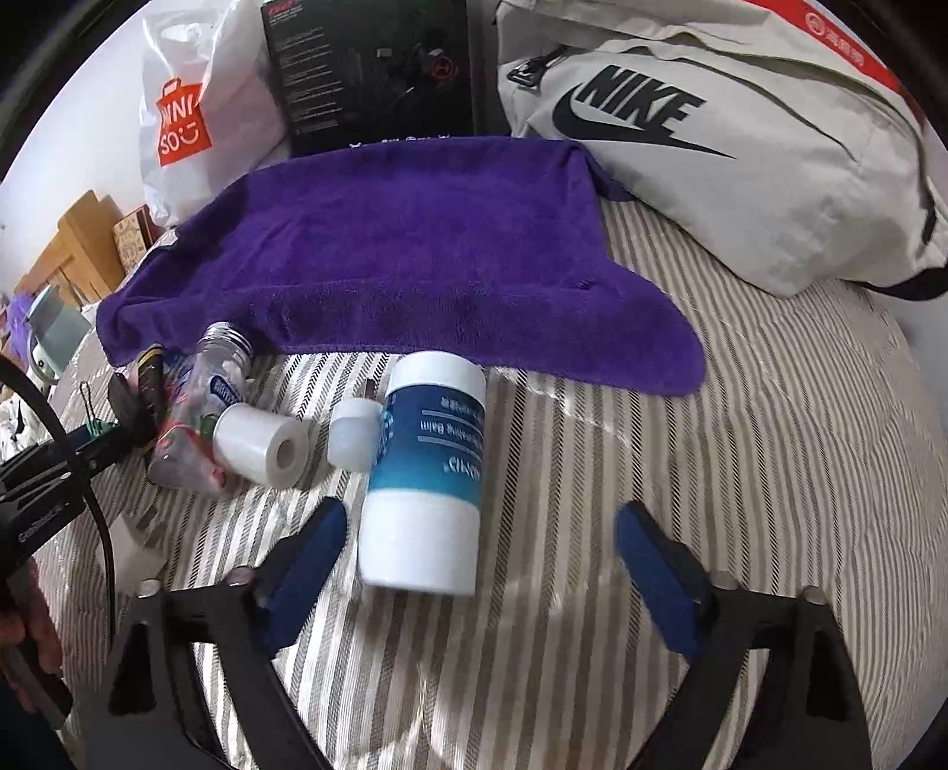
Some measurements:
1. What's the actual width across the white jar near [424, 486]?
a. 13.7 centimeters
b. 6.7 centimeters
c. 3.3 centimeters
c.
2. Say how far the tape roll near [264, 445] is from the white jar near [424, 486].
a. 6.4 centimeters
b. 1.7 centimeters
c. 12.5 centimeters
d. 3.3 centimeters
a.
3. What's the distance from my viewpoint to the tape roll near [264, 445]?
a. 4.5 centimeters
b. 7.1 centimeters
c. 2.9 centimeters
d. 11.2 centimeters
d.
